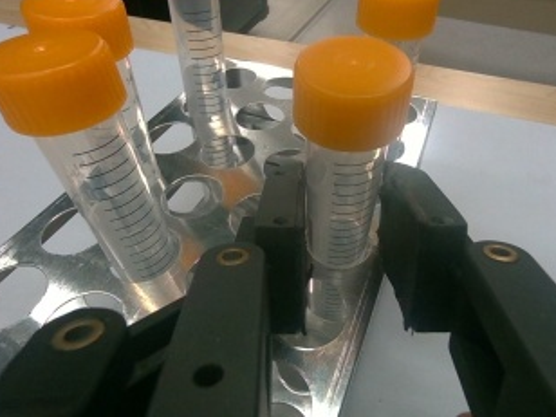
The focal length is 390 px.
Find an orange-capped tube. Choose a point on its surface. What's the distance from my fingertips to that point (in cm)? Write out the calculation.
Where the fingertips would meet: pixel (346, 223), depth ≈ 11.2 cm
Orange-capped tube: pixel (49, 76), depth ≈ 6.2 cm
Ahead = object depth - fingertip depth = 6.2 - 11.2 = -5.0 cm
Right of the fingertips ≈ -5.1 cm
Down from the fingertips ≈ -2.6 cm
Total distance = sqrt(ahead^2 + right^2 + down^2) = sqrt((-5.0)^2 + (-5.1)^2 + (-2.6)^2) = 7.6 cm
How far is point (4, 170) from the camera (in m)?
0.236
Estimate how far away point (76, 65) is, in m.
0.064
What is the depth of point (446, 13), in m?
1.295
